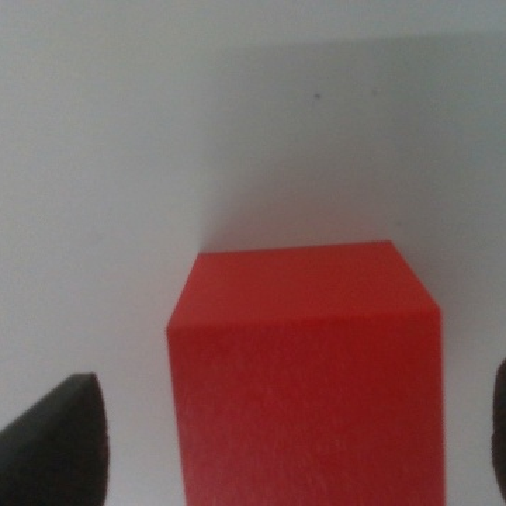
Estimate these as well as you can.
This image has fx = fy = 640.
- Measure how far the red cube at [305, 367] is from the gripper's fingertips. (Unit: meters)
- 0.015 m
